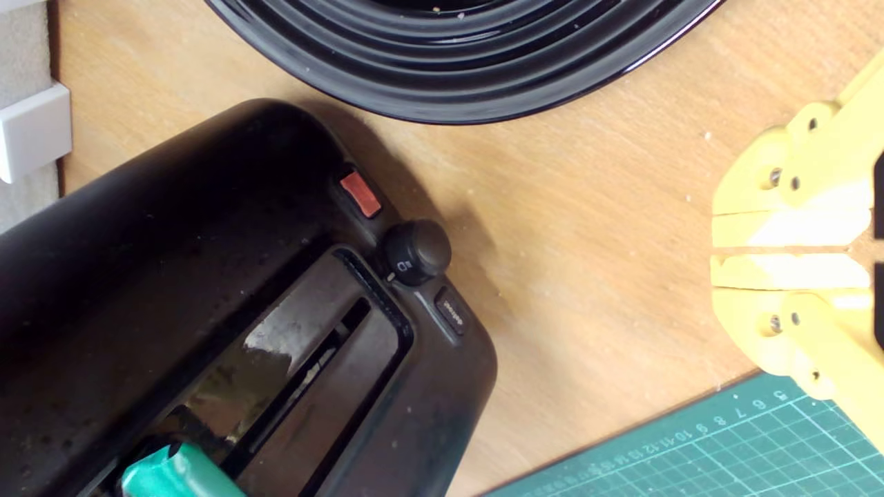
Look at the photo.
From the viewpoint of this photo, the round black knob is twenty-eight centimetres away.
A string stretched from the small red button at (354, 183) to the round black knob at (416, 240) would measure five centimetres.
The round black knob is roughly four centimetres across.
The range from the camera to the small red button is twenty-nine centimetres.
